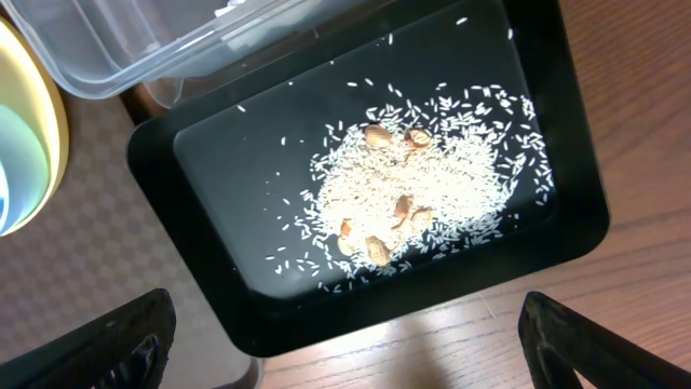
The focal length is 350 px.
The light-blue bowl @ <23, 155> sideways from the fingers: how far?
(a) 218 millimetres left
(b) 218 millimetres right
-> (a) 218 millimetres left
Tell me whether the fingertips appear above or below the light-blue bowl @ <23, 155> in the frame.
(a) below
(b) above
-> (a) below
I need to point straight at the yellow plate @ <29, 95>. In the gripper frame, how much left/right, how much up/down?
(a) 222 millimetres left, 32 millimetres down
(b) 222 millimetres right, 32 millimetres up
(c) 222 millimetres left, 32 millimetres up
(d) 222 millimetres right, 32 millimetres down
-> (c) 222 millimetres left, 32 millimetres up
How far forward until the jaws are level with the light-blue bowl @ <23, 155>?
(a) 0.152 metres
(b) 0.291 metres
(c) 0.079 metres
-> (a) 0.152 metres
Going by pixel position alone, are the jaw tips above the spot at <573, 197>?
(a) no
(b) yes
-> (a) no
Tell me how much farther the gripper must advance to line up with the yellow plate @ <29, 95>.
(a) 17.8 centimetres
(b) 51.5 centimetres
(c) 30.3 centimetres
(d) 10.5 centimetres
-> (a) 17.8 centimetres
